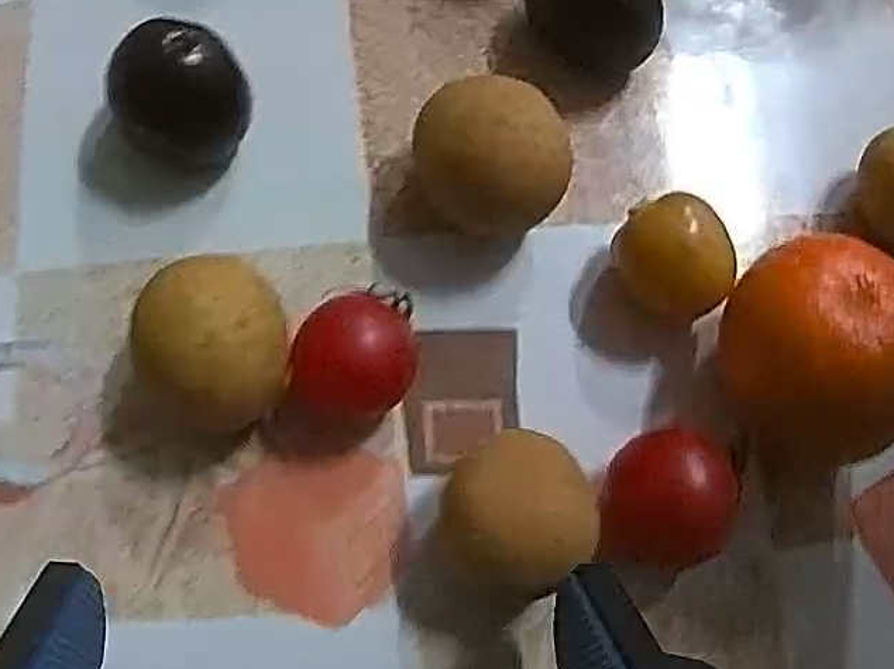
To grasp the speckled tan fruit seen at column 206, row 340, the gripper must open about twenty-seven millimetres.
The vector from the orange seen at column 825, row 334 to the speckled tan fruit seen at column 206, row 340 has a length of ninety-four millimetres.
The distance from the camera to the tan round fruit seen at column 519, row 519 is one hundred twenty-two millimetres.
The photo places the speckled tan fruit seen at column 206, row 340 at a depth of one hundred twenty-seven millimetres.
